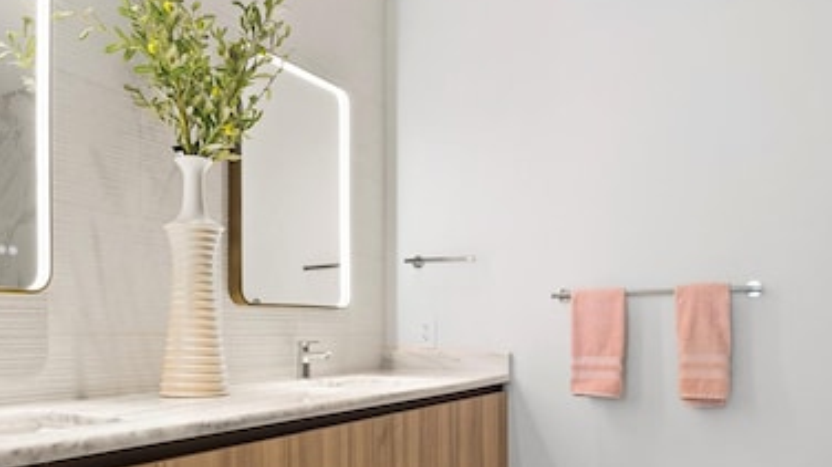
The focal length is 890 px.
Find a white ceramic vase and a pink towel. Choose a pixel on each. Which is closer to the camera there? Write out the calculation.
White ceramic vase: pixel (193, 295), depth ≈ 171.4 cm
Pink towel: pixel (704, 344), depth ≈ 208.8 cm
Compare the depths: 171.4 < 208.8
Closer to the camera: white ceramic vase
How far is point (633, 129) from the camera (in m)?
2.218
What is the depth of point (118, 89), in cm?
174.8
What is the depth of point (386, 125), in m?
2.624
